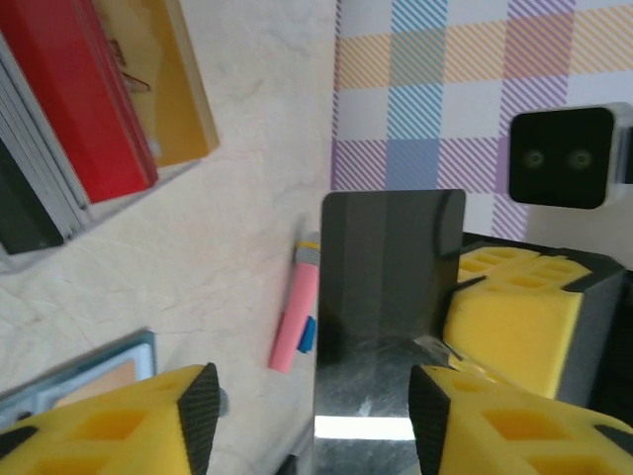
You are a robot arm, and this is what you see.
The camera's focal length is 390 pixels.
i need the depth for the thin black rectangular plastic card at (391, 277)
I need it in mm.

The thin black rectangular plastic card at (391, 277) sits about 103 millimetres away.

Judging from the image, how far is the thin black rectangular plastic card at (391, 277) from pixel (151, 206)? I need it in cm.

Around 20.7 centimetres, point to point.

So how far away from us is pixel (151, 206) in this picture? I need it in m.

Somewhere near 0.262 metres.

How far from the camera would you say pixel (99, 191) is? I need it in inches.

Maybe 6.2 inches.

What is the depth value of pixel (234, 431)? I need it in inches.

Pixel (234, 431) sits about 15.3 inches away.

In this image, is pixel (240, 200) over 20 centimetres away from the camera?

yes

